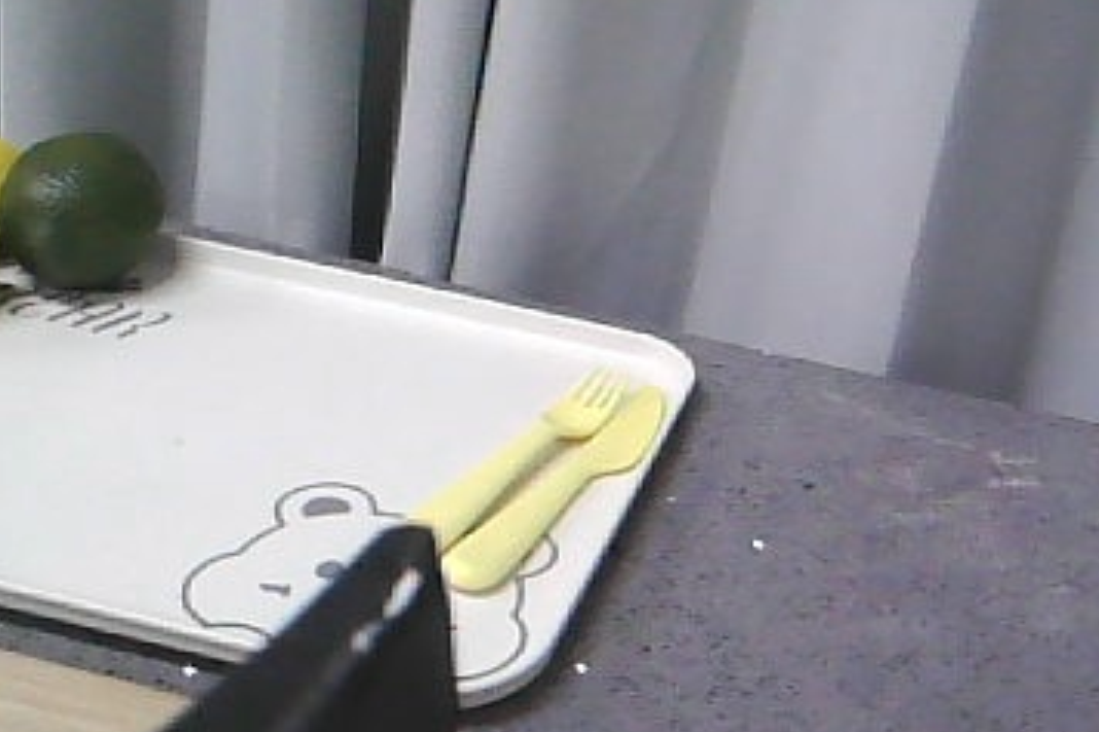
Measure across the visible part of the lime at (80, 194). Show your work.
Physical span ≈ 6.7 cm
Edges: (80, 134), (80, 288)
Span in pixels = 288 - 134 = 154 px
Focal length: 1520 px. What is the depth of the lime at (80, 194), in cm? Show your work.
Distance from the camera = focal length × physical span / span in pixels = 1520 × 6.7 / 154 = 66.1 cm
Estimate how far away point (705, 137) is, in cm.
74.9
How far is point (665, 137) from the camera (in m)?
0.751
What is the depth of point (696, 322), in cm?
77.8
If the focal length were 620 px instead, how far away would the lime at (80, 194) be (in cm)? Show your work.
Distance from the camera = focal length × physical span / span in pixels = 620 × 6.7 / 154 = 27.0 cm
